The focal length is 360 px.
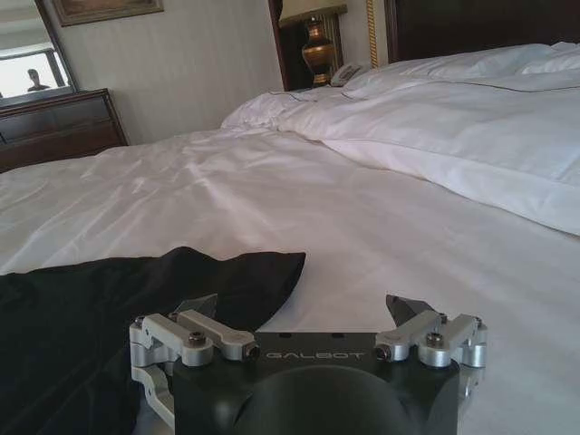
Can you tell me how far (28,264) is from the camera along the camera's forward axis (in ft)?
1.45

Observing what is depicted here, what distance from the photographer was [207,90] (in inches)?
128.18

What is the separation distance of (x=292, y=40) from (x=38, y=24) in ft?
6.61

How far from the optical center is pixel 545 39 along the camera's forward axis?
120.2 centimetres

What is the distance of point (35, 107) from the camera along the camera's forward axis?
2425 millimetres

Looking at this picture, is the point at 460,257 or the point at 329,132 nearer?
the point at 460,257

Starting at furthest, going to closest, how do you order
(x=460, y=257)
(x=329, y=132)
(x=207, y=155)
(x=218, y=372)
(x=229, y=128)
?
(x=229, y=128), (x=207, y=155), (x=329, y=132), (x=460, y=257), (x=218, y=372)

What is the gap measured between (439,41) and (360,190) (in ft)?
4.99

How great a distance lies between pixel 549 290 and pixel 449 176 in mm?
179

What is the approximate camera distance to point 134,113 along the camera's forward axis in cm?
308.9

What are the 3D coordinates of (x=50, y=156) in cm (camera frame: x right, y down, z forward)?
(-170.2, -46.3, 254.0)

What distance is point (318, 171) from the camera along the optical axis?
1.781 ft

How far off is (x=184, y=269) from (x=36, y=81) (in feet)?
10.57

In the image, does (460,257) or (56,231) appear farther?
(56,231)

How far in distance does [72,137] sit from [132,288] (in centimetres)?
271.5

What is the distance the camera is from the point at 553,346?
0.634 ft

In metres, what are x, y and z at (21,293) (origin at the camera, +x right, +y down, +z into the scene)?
(-0.274, 0.075, 0.363)

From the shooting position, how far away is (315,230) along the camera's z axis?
364 mm

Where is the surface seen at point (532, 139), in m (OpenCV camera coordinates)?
(0.225, -0.074, 0.321)

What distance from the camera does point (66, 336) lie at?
0.937 feet

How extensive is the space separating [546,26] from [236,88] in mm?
2610

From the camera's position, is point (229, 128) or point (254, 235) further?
point (229, 128)

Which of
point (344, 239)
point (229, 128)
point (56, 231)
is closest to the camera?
point (344, 239)
